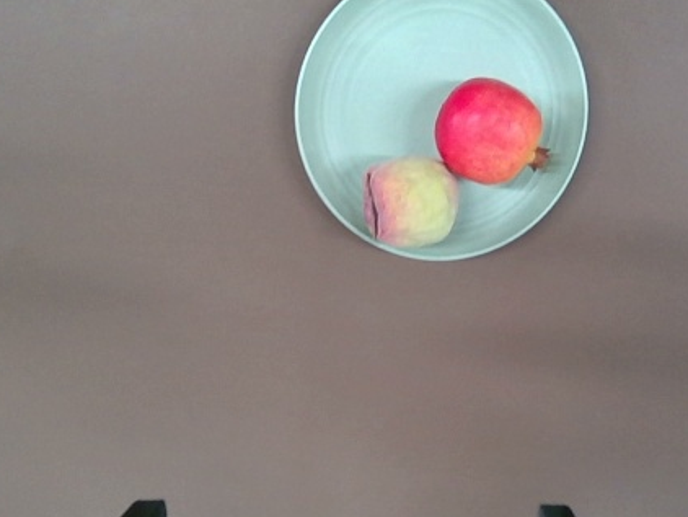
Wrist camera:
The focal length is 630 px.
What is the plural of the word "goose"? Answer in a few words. The plural is "geese".
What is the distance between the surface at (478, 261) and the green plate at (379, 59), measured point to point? Around 19 centimetres.
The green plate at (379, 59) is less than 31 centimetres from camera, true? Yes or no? No.
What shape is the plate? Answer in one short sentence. The plate is round.
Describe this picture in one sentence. A pale green plate holding a red pomegranate and a yellow and pink peach sits on a plain brownish surface, with two dark gripper tips at the bottom edge.
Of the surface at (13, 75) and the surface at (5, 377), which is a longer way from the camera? The surface at (5, 377).
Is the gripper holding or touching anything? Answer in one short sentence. No, the gripper isn't holding anything.
